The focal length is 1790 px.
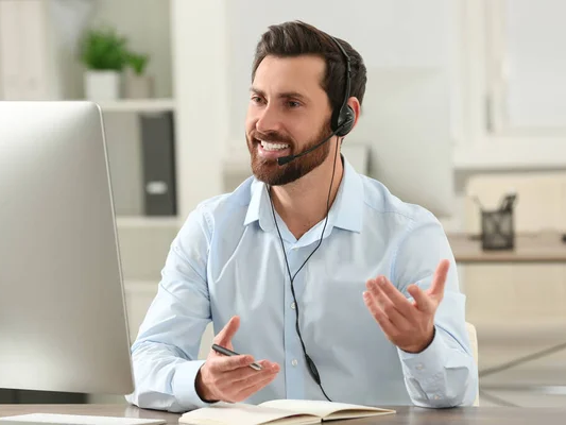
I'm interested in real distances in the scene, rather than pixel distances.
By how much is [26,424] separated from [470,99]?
534cm

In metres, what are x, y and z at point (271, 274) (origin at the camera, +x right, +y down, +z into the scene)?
(-0.02, 0.11, 3.02)

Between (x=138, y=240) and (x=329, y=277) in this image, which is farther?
(x=138, y=240)

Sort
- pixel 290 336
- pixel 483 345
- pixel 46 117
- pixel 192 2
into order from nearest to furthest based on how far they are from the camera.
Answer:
pixel 46 117 < pixel 290 336 < pixel 483 345 < pixel 192 2

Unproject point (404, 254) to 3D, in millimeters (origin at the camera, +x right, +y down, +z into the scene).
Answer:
(200, 69, 2946)

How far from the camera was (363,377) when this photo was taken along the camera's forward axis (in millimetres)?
2912

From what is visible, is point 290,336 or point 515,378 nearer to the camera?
point 290,336

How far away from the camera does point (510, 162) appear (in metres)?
7.42

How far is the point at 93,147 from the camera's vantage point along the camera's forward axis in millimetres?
2176

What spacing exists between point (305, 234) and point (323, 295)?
0.15 m

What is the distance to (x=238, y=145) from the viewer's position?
7314mm

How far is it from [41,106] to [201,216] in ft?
3.13

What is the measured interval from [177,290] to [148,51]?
197 inches

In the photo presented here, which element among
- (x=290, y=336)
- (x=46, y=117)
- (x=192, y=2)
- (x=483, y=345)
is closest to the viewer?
(x=46, y=117)

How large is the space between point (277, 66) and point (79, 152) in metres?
0.93

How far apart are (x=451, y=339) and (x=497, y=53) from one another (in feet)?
15.9

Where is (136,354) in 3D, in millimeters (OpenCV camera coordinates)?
(-236, 228, 2876)

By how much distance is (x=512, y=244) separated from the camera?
17.5 feet

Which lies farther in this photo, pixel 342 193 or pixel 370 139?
pixel 370 139

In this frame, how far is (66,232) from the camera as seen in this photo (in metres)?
2.19

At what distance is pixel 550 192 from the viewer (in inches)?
250

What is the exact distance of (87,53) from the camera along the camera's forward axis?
25.0 ft

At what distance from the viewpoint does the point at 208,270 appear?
3.05 m
